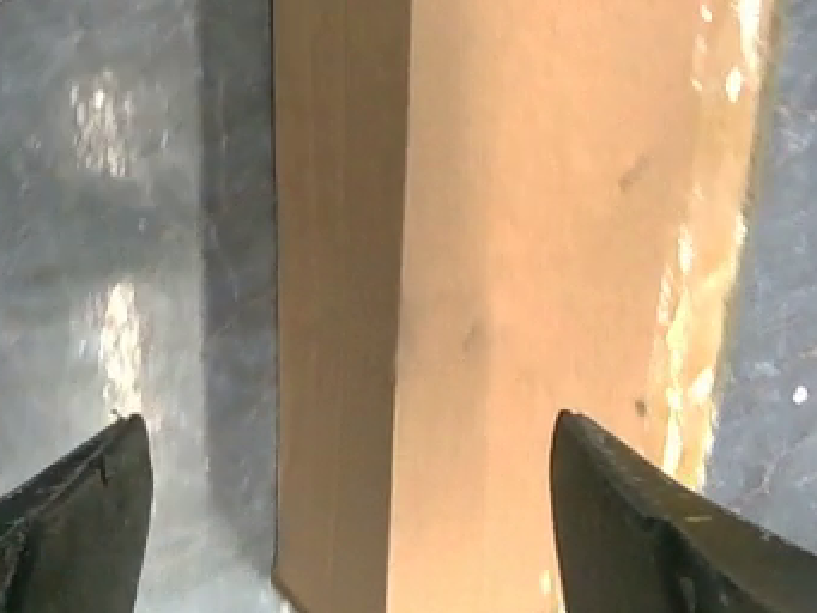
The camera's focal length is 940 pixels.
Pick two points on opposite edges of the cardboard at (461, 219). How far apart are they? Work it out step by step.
True size ≈ 10.1 cm
Edge pixels: (279, 219), (739, 219)
Apparent size = 739 - 279 = 460 px
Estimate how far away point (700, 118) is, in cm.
19.3
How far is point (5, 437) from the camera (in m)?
0.187
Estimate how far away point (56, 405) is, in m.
0.190
